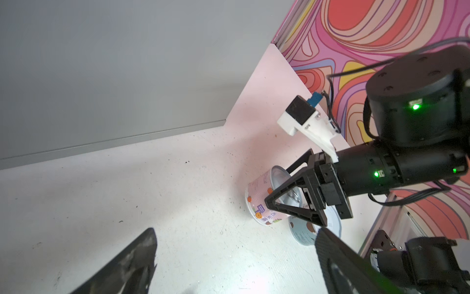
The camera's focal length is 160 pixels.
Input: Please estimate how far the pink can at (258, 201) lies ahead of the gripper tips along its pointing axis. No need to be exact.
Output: 13 centimetres
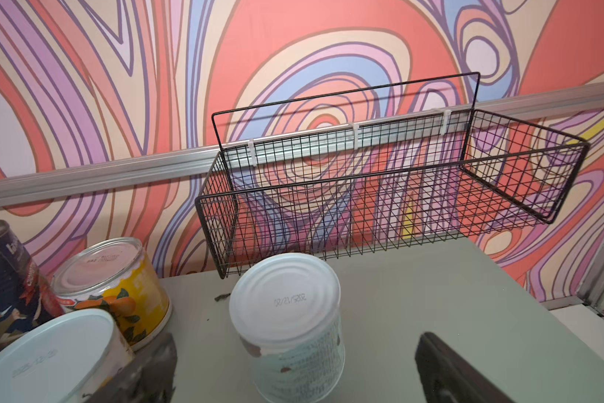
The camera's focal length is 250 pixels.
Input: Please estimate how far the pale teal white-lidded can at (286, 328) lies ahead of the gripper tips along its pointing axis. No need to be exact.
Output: 4 centimetres
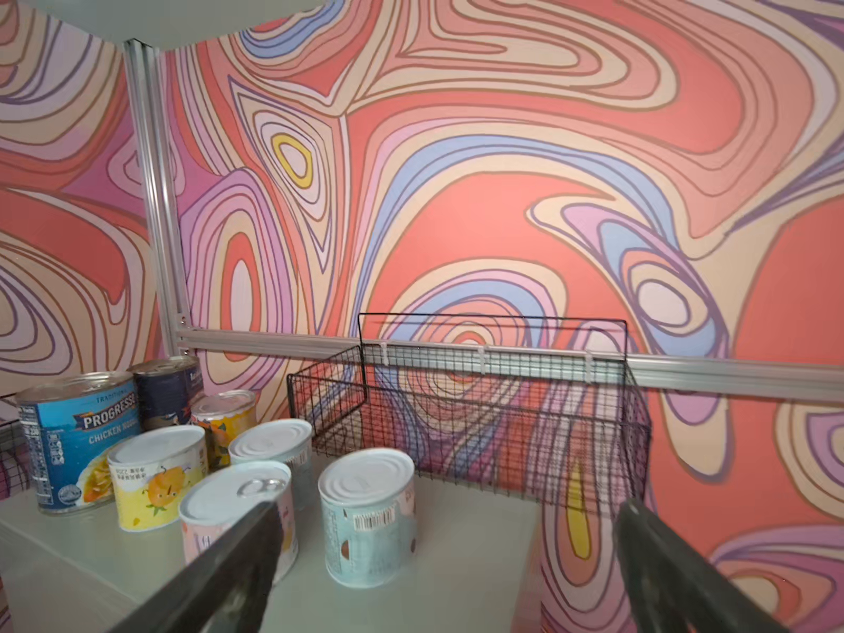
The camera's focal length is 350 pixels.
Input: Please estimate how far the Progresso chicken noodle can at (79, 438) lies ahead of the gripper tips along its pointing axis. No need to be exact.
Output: 20 centimetres
